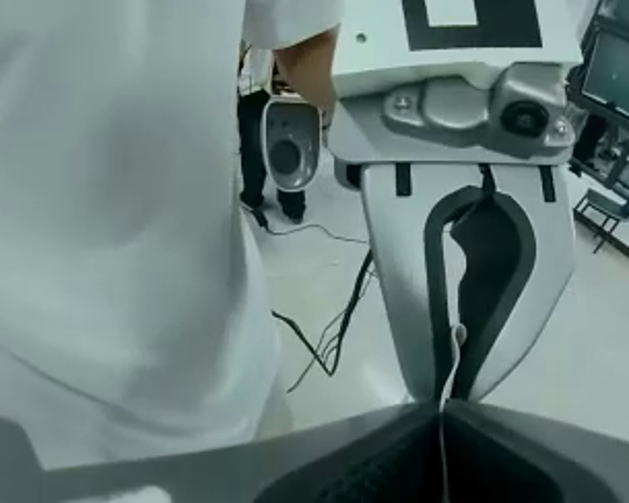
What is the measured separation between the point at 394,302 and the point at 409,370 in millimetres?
28

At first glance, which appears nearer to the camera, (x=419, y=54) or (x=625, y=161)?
(x=419, y=54)

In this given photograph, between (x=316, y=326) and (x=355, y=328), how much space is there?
0.187m

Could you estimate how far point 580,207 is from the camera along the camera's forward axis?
2.169 meters

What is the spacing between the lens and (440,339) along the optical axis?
0.375ft

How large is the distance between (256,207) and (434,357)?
2086 mm

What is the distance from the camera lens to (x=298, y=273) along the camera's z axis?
5.825 ft

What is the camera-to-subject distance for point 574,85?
2.195m

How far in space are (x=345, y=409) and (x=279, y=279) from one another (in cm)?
76.6

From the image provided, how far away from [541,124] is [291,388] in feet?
4.495

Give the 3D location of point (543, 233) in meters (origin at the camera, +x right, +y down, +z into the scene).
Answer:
(0.097, -0.008, 0.109)

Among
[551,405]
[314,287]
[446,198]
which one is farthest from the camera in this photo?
[314,287]

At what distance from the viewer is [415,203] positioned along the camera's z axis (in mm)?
121

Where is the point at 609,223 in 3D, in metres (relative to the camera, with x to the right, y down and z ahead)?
(2.636, -0.265, 1.980)

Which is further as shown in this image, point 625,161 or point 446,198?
point 625,161

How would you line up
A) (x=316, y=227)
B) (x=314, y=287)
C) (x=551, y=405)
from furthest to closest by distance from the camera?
(x=316, y=227), (x=314, y=287), (x=551, y=405)

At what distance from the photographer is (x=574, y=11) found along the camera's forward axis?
171.2cm

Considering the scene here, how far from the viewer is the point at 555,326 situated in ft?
4.614

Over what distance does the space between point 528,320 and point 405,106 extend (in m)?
0.105

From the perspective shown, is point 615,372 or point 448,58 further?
point 615,372

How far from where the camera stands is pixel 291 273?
1771 millimetres

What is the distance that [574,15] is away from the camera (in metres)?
1.729

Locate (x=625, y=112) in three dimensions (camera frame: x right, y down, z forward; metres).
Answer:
(2.784, -1.397, 1.783)
